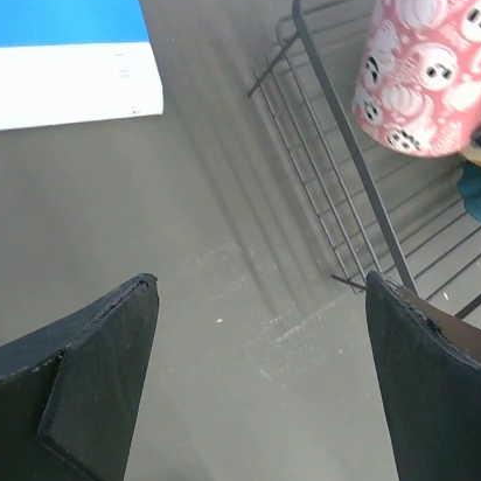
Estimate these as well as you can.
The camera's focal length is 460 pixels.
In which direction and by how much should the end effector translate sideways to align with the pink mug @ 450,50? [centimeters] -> right: 10.2
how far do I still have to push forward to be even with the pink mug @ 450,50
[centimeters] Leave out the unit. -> 14.9
